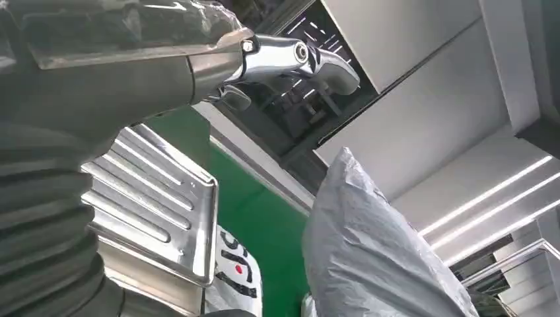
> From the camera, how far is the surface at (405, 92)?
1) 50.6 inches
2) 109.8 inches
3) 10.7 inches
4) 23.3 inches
2) 109.8 inches
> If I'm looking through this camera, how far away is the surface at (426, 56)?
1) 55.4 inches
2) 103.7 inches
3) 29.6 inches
2) 103.7 inches
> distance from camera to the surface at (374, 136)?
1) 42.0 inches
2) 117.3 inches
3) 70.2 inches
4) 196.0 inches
2) 117.3 inches
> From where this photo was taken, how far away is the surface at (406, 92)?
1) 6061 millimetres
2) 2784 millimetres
2) 2784 millimetres
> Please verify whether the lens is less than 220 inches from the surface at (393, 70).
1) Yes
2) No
1) Yes
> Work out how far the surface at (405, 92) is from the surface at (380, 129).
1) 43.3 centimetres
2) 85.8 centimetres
1) 43.3 centimetres
